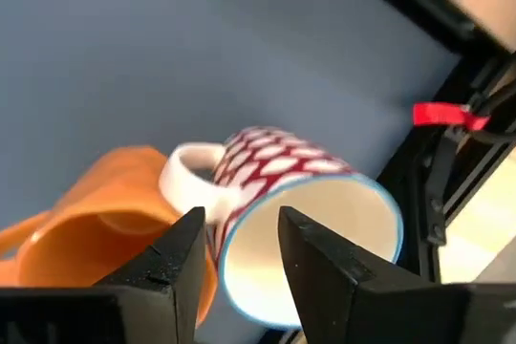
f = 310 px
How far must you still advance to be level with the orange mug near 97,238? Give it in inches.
around 3.3 inches

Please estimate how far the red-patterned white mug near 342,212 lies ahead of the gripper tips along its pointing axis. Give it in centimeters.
around 3.8 centimeters

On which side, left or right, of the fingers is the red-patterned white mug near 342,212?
right

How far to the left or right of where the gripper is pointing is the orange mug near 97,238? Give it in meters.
left by 0.094 meters

